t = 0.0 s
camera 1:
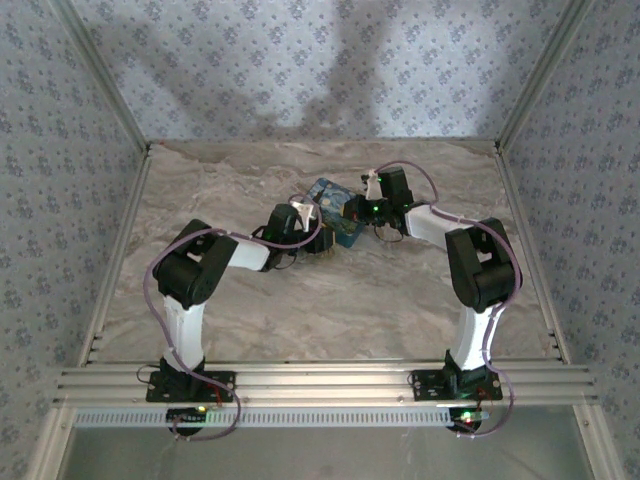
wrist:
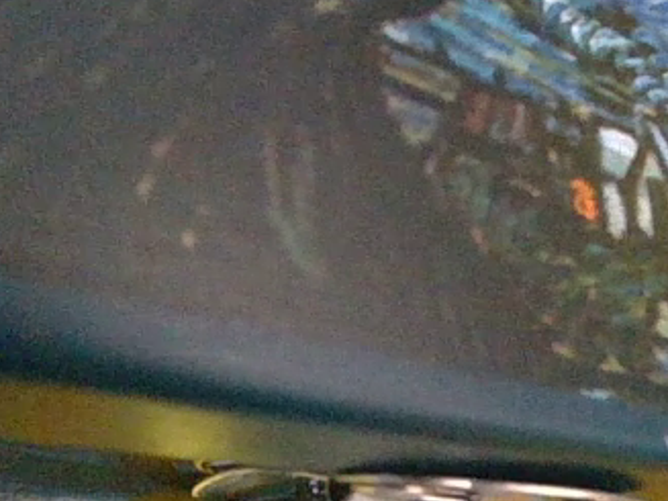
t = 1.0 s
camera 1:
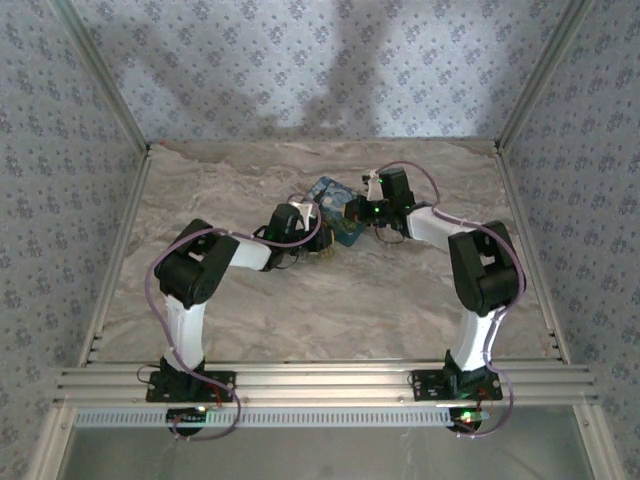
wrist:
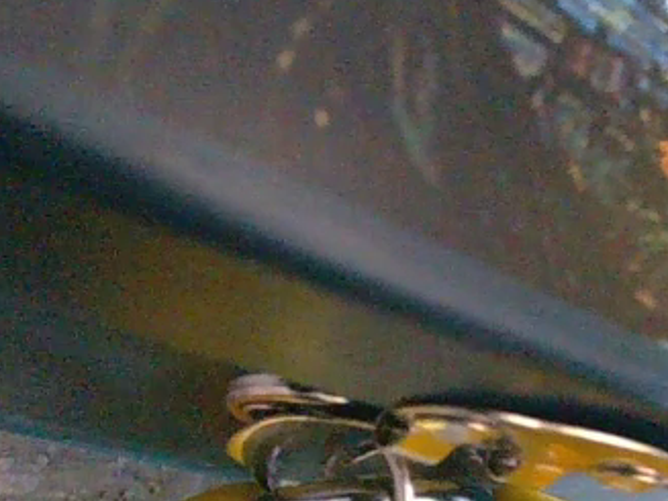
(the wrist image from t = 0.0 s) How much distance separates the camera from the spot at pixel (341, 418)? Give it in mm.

Maybe 50 millimetres.

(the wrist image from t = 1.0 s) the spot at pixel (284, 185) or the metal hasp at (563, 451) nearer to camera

It's the spot at pixel (284, 185).

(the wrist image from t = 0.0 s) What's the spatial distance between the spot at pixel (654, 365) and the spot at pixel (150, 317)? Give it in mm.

About 40 millimetres.

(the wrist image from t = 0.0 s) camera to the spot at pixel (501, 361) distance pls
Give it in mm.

Looks like 55 millimetres.

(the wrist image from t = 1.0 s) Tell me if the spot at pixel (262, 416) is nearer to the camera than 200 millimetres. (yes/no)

Yes

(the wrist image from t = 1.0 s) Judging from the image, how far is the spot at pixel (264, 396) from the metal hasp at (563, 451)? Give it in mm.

approx 28 millimetres

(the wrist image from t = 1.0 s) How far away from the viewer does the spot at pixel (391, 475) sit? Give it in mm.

I'd estimate 79 millimetres.

